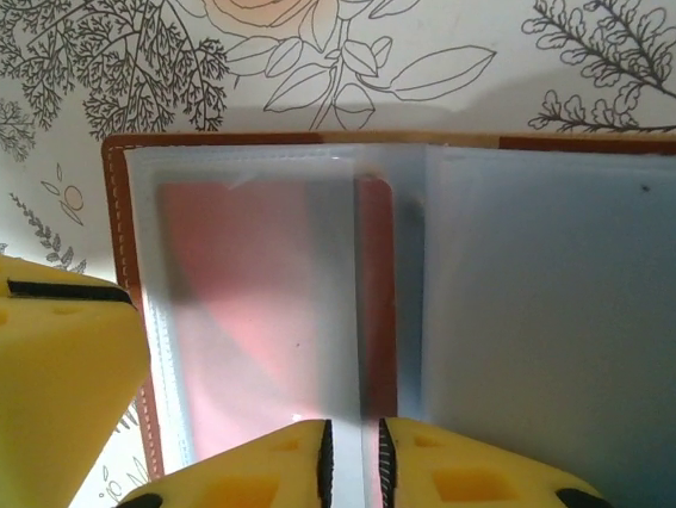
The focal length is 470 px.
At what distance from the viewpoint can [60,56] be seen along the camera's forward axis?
128mm

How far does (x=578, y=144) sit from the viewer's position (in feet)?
0.267

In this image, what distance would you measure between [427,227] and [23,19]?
0.128 meters

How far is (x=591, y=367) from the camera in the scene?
64 mm

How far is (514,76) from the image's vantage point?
8.5 centimetres

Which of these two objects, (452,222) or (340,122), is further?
(340,122)

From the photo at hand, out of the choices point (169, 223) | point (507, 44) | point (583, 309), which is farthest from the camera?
point (169, 223)

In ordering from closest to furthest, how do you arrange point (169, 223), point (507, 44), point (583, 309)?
point (583, 309), point (507, 44), point (169, 223)

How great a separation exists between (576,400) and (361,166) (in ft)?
0.176

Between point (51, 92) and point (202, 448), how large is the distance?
0.107m

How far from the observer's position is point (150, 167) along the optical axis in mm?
103

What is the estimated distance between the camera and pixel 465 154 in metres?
0.072

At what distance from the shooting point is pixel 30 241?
152mm

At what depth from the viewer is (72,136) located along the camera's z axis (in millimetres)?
133

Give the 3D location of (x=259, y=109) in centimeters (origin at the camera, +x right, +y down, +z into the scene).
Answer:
(-1.8, -3.3, 10.7)

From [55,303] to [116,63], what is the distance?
0.069m

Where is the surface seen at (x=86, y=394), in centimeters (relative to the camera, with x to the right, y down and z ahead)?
(-4.2, 2.3, 7.7)

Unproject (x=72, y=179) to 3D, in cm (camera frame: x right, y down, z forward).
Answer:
(-7.8, -2.2, 13.8)

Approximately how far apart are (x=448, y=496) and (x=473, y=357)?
22 mm

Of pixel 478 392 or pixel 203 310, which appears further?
pixel 203 310

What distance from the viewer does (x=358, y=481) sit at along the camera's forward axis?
0.367 feet
